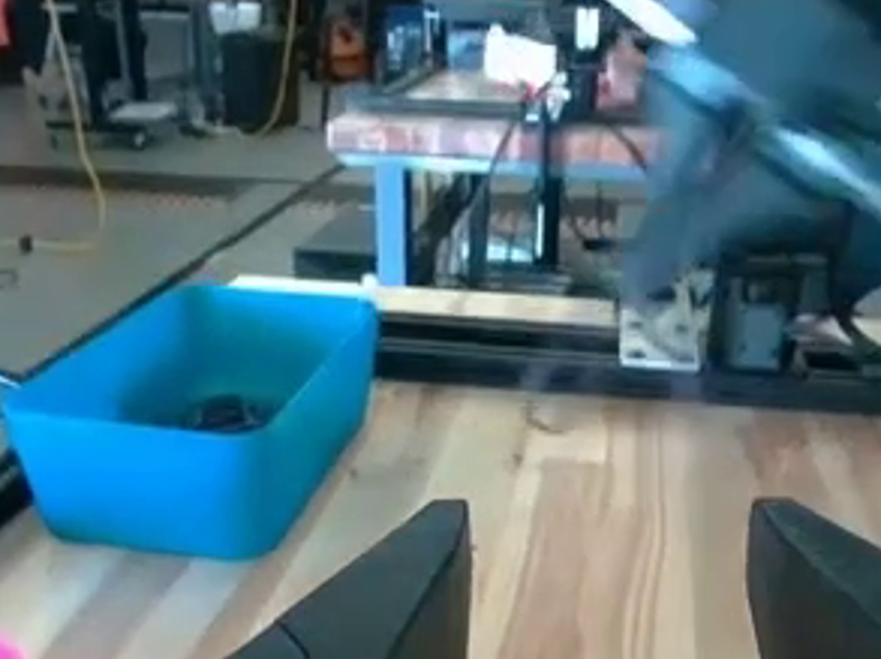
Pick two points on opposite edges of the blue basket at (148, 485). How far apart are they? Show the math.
True size ≈ 16.6 cm
Edge pixels: (7, 406), (354, 432)
Size in the image = √((354 − 7)² + (432 − 406)²) = 348 px
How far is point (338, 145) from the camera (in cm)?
165.0
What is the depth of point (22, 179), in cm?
469.6
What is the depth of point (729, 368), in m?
0.61
